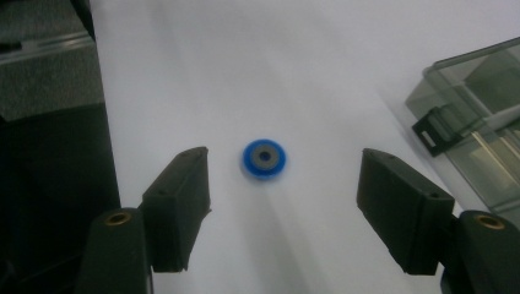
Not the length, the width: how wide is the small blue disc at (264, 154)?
Around 2.9cm, I'd say.
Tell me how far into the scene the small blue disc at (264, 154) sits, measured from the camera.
18.0cm or so.
